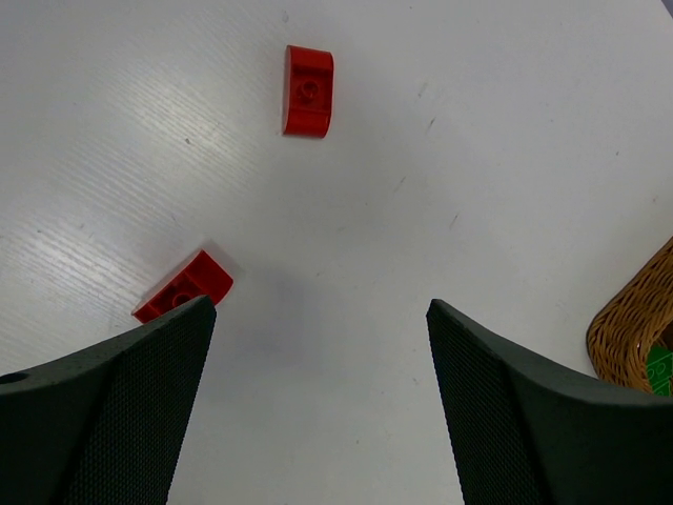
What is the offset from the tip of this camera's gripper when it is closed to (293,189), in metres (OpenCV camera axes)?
(-0.026, -0.068, 0.167)

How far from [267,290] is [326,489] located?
0.642 ft

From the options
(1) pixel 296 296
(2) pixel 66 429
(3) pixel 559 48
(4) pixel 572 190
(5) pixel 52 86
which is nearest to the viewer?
(2) pixel 66 429

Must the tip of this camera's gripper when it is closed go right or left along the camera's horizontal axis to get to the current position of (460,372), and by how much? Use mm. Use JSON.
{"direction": "right", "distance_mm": 40}

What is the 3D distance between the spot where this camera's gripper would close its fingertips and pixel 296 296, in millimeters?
184

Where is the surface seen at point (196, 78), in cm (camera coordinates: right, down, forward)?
(-9.6, -12.2, 28.2)

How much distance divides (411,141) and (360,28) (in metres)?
0.095

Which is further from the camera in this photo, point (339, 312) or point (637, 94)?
point (637, 94)

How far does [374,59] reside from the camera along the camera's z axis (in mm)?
321

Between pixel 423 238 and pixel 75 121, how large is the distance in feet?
0.896

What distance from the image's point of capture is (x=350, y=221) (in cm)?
33.6

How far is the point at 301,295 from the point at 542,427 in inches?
10.69

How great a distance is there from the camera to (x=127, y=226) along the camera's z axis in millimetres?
283

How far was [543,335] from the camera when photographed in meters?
0.425

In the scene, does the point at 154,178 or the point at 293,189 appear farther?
the point at 293,189

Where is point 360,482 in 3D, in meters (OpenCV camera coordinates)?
(0.023, 0.211, 0.380)

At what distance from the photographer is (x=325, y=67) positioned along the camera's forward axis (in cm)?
29.0

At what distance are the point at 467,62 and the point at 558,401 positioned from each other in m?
0.348

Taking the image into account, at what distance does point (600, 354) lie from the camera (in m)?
0.431

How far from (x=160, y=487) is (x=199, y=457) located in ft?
0.811

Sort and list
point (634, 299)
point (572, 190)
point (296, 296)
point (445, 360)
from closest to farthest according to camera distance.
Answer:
1. point (445, 360)
2. point (296, 296)
3. point (572, 190)
4. point (634, 299)

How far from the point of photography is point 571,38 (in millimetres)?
377

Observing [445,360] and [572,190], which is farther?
[572,190]

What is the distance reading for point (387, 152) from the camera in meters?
0.337

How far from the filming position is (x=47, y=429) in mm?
66

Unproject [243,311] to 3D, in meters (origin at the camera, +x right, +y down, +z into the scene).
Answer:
(-0.071, 0.044, 0.319)

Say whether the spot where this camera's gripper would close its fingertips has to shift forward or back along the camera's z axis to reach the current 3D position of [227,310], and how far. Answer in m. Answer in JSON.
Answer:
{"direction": "forward", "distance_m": 0.166}
